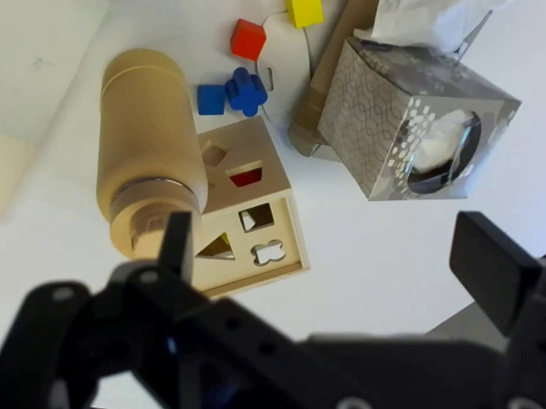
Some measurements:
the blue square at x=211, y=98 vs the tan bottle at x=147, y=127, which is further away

The blue square.

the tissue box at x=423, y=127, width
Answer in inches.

6.6 in.

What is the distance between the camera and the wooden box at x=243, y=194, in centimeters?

49.2 cm.

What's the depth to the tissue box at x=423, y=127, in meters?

0.426 m.

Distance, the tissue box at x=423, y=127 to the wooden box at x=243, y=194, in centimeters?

18.2 cm.

